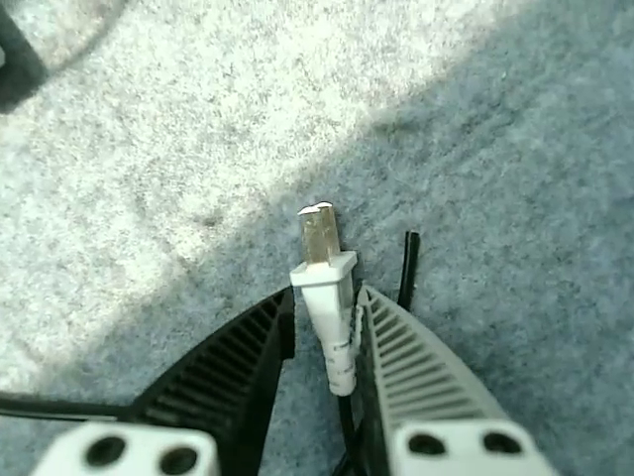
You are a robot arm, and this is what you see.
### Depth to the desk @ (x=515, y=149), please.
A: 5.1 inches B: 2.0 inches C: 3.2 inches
A

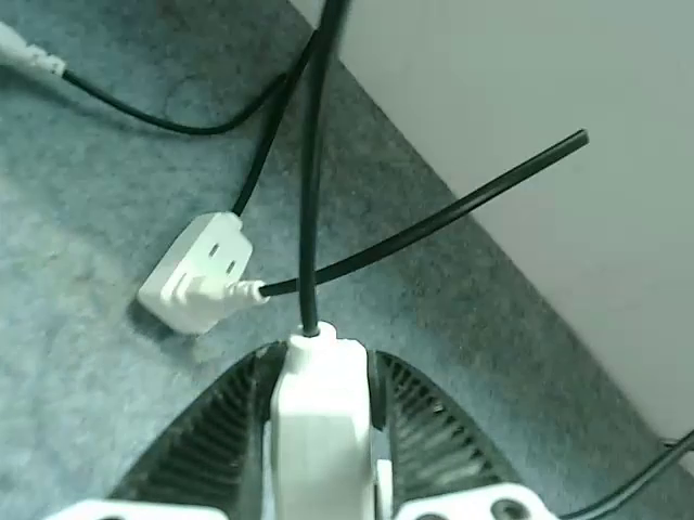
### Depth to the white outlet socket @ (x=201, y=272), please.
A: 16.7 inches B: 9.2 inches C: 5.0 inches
B

